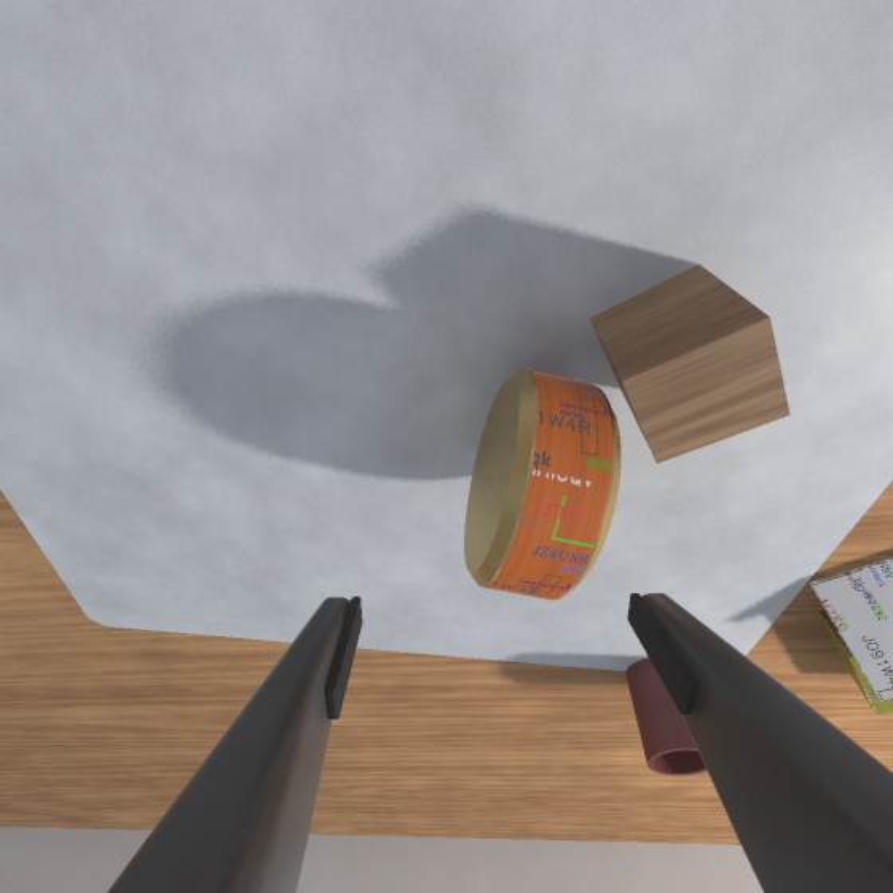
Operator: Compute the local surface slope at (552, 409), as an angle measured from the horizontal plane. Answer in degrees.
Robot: 74
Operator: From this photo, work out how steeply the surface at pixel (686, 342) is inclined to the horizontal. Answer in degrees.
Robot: 90
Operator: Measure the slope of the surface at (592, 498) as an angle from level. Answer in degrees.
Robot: 38
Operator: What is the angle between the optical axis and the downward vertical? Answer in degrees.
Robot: 37
